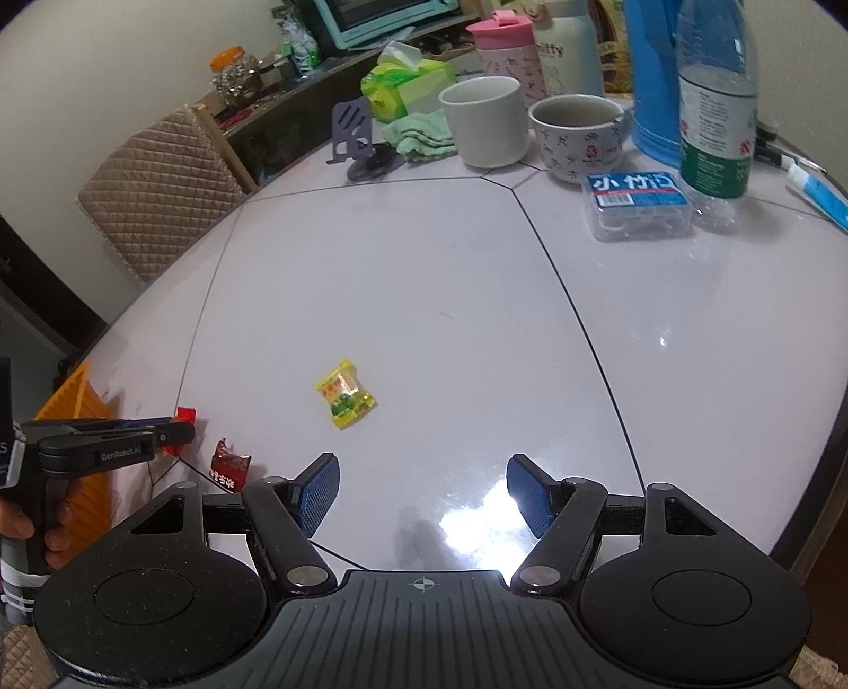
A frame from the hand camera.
Weighing the dark red packet at pixel (228, 469) against the phone stand for camera distance, the nearer is the dark red packet.
Of the pair the patterned cup and the white mug, the one farther out is the white mug.
Width-wise, the yellow packet at pixel (345, 393) comes in at 3cm.
